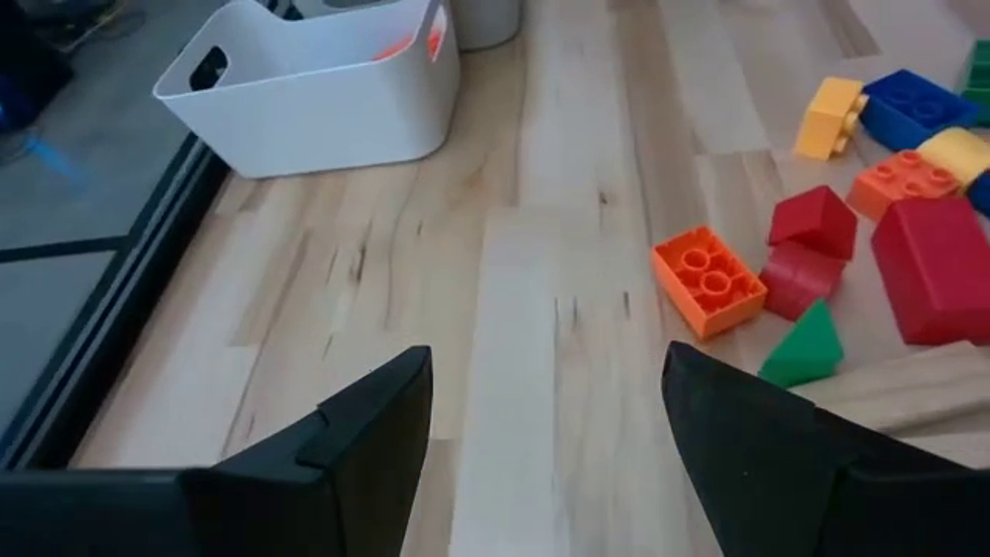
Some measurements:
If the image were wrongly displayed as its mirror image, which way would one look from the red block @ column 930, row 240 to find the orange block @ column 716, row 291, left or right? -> Right.
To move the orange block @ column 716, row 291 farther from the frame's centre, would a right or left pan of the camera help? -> Left.
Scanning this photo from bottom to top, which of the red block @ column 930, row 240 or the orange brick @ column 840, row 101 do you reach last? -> The orange brick.
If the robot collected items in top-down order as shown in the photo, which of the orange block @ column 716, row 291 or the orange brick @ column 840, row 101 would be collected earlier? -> The orange brick.
